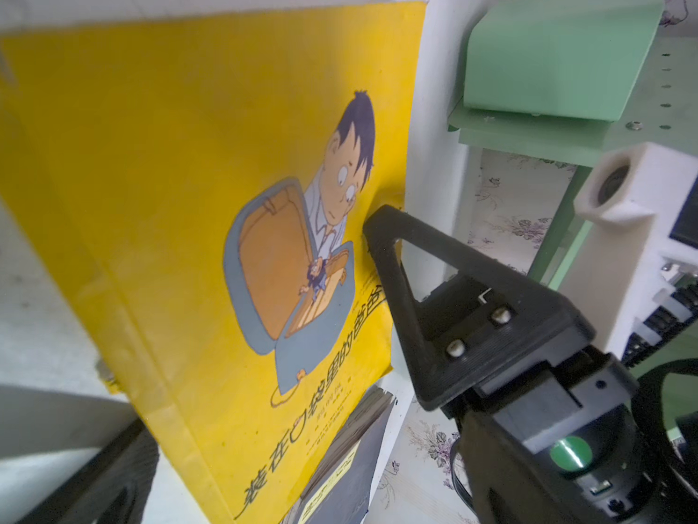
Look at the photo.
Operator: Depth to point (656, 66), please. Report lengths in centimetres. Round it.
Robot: 29 cm
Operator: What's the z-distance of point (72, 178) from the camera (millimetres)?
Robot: 51 mm
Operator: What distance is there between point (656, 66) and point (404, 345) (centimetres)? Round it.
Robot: 33 cm
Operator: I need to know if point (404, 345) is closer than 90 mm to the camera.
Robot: No
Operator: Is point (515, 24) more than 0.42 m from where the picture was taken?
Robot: No
